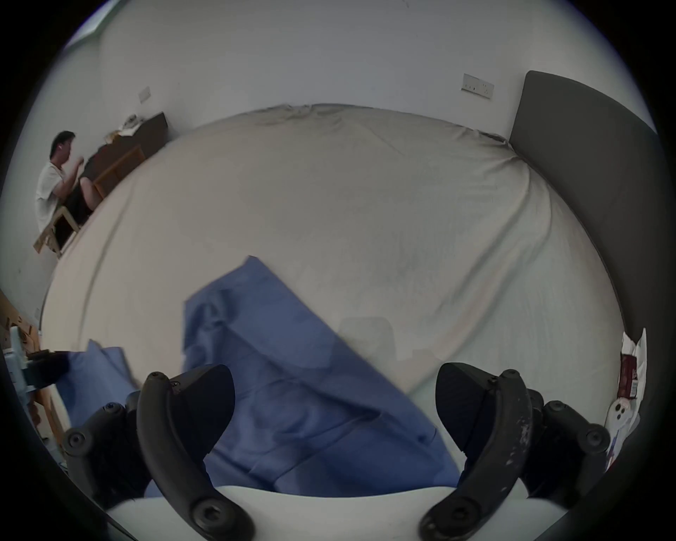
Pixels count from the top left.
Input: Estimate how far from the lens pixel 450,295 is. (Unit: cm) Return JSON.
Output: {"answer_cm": 18.7}
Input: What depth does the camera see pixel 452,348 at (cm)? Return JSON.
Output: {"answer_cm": 15.6}
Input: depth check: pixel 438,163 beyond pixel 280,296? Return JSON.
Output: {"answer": true}
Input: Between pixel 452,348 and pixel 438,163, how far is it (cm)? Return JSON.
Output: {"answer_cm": 40.3}
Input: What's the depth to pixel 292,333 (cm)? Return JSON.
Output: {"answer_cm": 16.6}
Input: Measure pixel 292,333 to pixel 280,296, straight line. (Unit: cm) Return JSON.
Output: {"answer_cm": 3.9}
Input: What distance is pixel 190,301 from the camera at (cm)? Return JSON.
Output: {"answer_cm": 18.0}
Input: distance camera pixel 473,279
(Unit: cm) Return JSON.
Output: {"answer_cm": 19.8}
